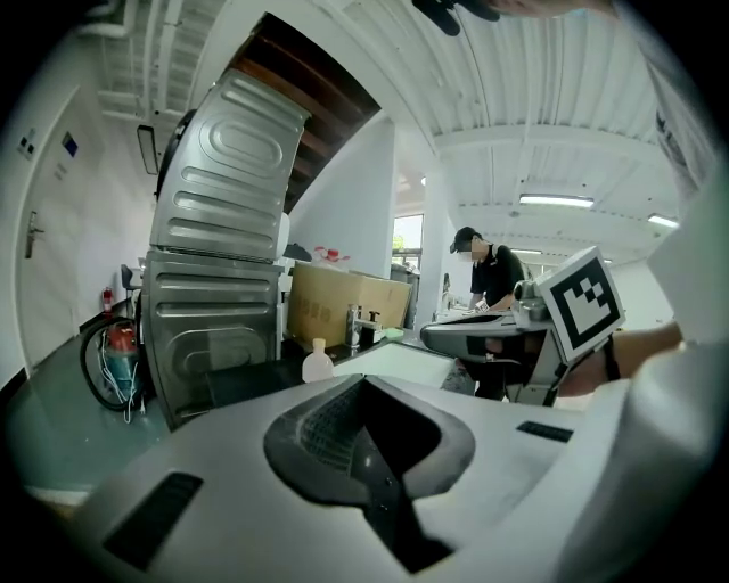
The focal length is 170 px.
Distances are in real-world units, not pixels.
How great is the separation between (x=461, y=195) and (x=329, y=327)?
3.384m

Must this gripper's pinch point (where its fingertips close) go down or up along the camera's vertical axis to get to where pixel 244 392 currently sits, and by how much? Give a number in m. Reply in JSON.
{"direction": "down", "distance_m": 0.164}

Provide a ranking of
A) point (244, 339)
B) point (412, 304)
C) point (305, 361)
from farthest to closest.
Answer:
point (412, 304) → point (244, 339) → point (305, 361)

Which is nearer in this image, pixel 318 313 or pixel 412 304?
pixel 318 313

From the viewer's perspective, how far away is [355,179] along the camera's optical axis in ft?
4.881

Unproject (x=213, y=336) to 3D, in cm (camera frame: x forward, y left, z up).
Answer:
(49.8, 54.5, -16.4)

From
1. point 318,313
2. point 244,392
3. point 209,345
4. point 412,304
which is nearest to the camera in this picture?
point 244,392

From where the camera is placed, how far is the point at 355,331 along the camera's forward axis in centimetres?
66.7

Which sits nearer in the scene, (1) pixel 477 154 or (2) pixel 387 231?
(2) pixel 387 231

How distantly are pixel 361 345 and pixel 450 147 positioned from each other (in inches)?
89.56

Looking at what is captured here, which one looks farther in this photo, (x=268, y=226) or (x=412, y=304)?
(x=412, y=304)

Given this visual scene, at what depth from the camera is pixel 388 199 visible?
129.0cm

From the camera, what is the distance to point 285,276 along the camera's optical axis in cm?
136.0

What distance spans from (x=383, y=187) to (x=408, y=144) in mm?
819

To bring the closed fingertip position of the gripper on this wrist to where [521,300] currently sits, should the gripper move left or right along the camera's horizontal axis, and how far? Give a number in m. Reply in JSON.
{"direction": "right", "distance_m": 0.161}

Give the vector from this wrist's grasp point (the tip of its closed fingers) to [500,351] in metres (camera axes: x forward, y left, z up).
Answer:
(0.017, -0.115, -0.001)

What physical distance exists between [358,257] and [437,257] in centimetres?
100.1

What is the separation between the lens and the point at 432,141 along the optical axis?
1436 mm

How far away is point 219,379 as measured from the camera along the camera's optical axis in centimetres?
30.4

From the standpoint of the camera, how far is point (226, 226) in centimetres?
49.5

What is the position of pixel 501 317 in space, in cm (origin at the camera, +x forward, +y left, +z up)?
(15.6, -14.8, -2.8)

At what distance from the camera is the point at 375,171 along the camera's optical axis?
4.482ft

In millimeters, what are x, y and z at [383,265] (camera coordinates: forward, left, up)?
(1314, -148, 197)

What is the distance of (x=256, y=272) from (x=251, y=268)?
1.16 inches

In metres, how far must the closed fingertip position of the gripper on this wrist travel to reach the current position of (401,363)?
0.541

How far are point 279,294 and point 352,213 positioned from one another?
1.086 metres

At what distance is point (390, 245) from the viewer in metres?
1.337
